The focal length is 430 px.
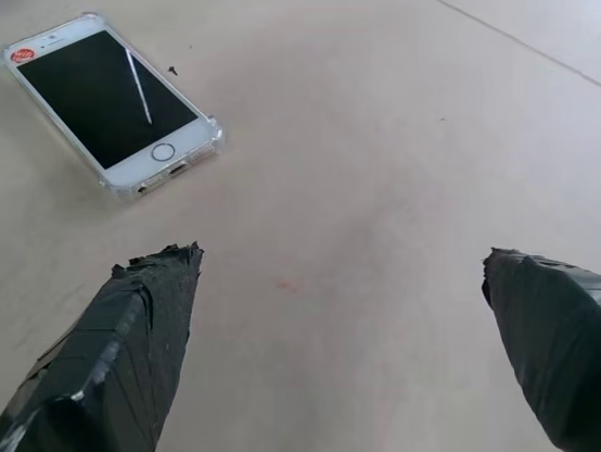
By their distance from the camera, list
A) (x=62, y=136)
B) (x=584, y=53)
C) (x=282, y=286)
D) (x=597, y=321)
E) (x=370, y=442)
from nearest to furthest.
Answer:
1. (x=597, y=321)
2. (x=370, y=442)
3. (x=282, y=286)
4. (x=62, y=136)
5. (x=584, y=53)

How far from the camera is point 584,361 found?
0.216ft

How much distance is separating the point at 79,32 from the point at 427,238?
0.715 ft

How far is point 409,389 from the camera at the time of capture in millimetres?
149

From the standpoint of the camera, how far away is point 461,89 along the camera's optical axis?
0.771ft

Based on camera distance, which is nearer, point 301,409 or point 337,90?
point 301,409

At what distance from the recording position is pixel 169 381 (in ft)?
0.27

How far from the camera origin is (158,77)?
0.22 metres

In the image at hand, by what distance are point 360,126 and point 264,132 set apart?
1.89 inches

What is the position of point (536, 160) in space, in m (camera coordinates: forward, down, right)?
(0.210, -0.032, 0.116)

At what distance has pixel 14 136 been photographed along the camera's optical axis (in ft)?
0.68

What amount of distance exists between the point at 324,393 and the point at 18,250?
0.14 meters

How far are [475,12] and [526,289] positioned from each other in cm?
25.3

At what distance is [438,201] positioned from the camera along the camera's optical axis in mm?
192

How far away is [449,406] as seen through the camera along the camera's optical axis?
145 millimetres

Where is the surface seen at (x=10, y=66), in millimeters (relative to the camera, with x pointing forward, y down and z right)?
(222, -83, -152)

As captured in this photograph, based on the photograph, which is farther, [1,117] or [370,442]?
[1,117]

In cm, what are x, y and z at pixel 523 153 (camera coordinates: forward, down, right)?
(21.2, -3.6, 11.0)

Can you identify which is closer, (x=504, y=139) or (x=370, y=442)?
(x=370, y=442)

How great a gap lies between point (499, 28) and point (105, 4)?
24.5 cm

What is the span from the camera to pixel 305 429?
140 millimetres

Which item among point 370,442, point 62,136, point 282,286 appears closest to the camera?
point 370,442

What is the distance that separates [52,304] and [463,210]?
174 mm
